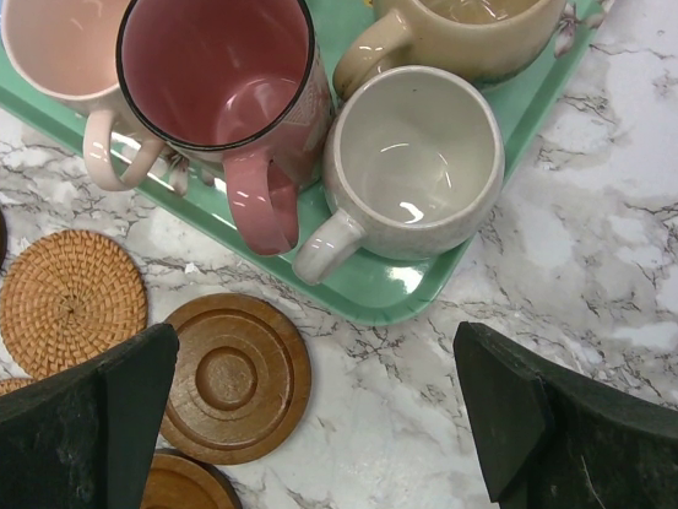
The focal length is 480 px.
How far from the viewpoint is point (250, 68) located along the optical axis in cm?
29.2

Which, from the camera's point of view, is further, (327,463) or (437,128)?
(327,463)

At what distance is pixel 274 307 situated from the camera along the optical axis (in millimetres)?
309

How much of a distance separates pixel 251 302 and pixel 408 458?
140 mm

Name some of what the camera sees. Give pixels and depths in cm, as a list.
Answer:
- cream-white cup (415, 160): 30.6 cm
- dark red cup (218, 61): 27.0 cm

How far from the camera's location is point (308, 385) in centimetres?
30.1

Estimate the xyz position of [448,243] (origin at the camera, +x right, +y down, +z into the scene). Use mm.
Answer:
(54, -5, 238)

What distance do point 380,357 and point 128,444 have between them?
0.695ft

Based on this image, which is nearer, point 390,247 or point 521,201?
point 390,247

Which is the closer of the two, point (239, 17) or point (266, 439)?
point (239, 17)

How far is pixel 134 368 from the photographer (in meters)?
0.116

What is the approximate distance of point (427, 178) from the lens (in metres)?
0.304

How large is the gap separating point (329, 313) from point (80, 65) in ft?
0.673

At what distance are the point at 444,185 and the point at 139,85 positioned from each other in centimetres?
17.9

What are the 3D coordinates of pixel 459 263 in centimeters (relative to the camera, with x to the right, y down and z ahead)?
(7.7, 0.6, 30.8)

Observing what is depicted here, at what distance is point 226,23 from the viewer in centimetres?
24.4

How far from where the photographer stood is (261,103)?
0.312 metres

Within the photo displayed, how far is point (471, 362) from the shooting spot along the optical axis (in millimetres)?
132
